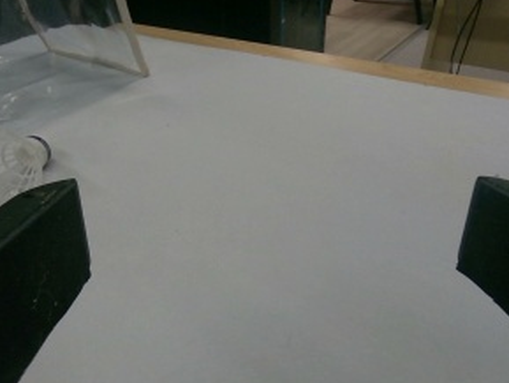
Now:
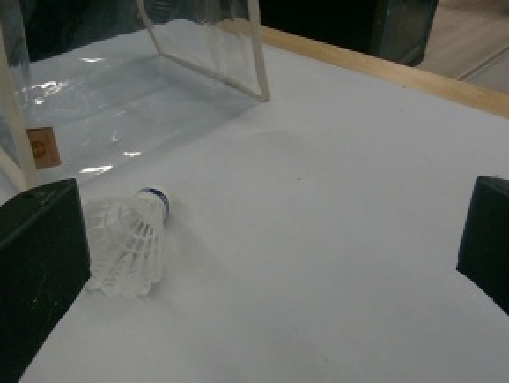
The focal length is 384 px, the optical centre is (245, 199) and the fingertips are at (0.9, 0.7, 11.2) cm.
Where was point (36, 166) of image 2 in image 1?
out of view
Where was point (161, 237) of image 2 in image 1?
[44, 174]
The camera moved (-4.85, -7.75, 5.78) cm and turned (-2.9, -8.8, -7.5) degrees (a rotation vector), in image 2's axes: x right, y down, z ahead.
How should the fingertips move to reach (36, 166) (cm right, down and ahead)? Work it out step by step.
Same point in image 1: out of view, so can't triangulate
Estimated depth ≈ 28.1 cm
Right of the camera ≈ -15.5 cm
Down from the camera ≈ -2.4 cm
From the fingertips = (right, down, depth) - fingertips = (-15.5, -2.4, 28.1) - (0.9, 0.7, 11.2) = (-16.4, -3.1, 16.9) cm
Between the fingers? no
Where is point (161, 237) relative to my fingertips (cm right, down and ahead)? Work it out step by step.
Same point in image 1: (44, 174)
Lens distortion: small
Without the rotation = (44, 174) rotated by (2.9, 8.8, 7.5) degrees = (119, 136)
Parallax in y = 136 - 237 = -101 px
Pixels from centre = 136 - 199 = -63 px
Depth = (focal length · move down - pixels from centre · move ahead) / parallax = (384 · (-7.75) - (-63) · 5.78) / (-101) = (-2976 - (-364.14)) / (-101) = -2611.86 / (-101) = 25.9 cm
Right of the camera = (x - centre x) · depth / focal length = (161 - 245) · 25.9 / 384 = -5.7 cm
Down from the camera = (y - centre y) · depth / focal length = (237 - 199) · 25.9 / 384 = 2.6 cm
From the fingertips = (right, down, depth) - fingertips = (-5.7, 2.6, 25.9) - (0.9, 0.7, 11.2) = (-6.6, 1.9, 14.7) cm
Between the fingers? no
